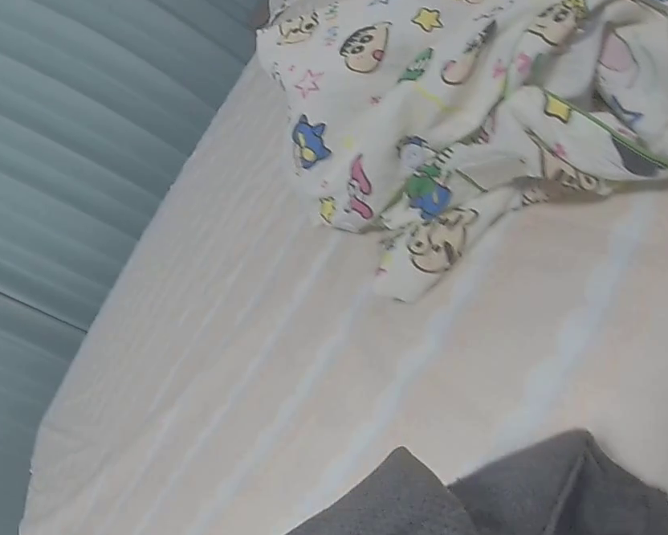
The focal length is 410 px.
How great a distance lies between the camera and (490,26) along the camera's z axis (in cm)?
24.0

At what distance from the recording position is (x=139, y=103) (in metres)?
1.37

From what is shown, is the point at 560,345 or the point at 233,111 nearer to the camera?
the point at 560,345

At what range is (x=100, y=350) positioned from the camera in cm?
89.5

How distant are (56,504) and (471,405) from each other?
0.80 m

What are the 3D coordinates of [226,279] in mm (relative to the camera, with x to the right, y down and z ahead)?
(-135, 13, 525)

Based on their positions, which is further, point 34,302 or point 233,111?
point 34,302

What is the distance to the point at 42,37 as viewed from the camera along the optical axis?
3.760ft

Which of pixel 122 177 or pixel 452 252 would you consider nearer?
pixel 452 252

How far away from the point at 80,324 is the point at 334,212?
1.45 m

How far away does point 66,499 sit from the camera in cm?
56.2

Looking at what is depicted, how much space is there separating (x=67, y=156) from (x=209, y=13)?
745 millimetres

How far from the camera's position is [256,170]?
2.130ft

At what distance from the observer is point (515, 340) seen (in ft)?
0.72

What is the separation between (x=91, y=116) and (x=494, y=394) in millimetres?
1531

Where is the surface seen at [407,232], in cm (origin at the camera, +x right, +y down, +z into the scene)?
(4.9, -2.3, 28.9)

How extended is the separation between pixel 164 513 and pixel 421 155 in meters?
0.38

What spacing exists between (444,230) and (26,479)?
2067 millimetres

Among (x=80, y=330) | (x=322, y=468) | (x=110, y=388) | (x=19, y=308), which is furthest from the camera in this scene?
(x=80, y=330)

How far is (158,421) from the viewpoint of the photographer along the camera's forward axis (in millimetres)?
444

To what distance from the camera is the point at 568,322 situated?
205 millimetres

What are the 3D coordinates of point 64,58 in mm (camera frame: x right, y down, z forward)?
(-850, -776, 1202)

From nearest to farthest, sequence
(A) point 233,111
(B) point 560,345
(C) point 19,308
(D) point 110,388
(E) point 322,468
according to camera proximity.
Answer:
(B) point 560,345
(E) point 322,468
(D) point 110,388
(A) point 233,111
(C) point 19,308
